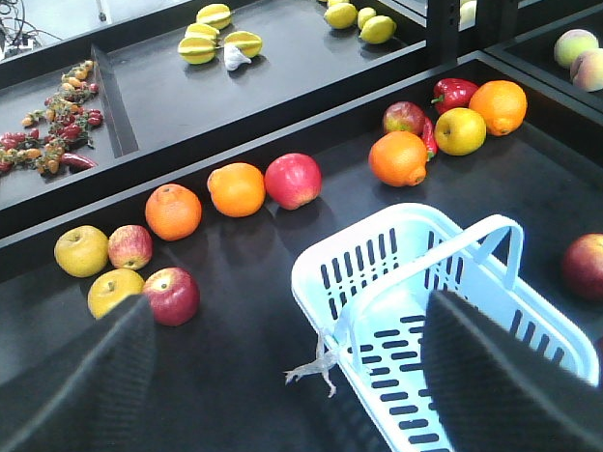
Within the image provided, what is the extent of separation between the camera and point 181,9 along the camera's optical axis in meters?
1.379

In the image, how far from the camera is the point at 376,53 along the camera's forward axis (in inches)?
44.56

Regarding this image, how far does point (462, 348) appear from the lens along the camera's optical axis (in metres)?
0.100

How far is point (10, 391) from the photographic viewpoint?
0.260 ft

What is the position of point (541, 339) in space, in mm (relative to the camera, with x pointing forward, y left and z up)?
(482, -234, -110)

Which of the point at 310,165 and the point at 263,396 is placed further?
the point at 310,165

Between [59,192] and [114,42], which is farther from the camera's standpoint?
[114,42]

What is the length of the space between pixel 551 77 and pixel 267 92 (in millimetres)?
573

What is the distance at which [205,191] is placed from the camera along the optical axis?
86.0 centimetres

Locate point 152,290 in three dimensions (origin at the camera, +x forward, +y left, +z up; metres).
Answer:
(0.649, 0.202, -0.087)

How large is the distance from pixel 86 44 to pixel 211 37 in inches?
15.56

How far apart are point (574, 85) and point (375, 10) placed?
20.52 inches

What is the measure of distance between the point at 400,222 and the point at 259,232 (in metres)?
0.283

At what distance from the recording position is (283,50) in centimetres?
121.3

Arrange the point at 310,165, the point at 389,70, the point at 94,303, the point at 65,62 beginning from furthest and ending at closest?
the point at 65,62 > the point at 389,70 > the point at 310,165 > the point at 94,303

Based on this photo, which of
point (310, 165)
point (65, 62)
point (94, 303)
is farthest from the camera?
point (65, 62)

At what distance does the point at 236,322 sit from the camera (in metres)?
0.676

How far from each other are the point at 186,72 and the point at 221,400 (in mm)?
894

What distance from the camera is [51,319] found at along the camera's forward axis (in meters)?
0.733

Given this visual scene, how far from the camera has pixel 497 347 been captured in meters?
0.091

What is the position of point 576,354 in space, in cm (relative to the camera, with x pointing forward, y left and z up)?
(43.2, -24.0, -11.2)

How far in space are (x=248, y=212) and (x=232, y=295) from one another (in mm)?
148

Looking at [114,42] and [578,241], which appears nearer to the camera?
[578,241]
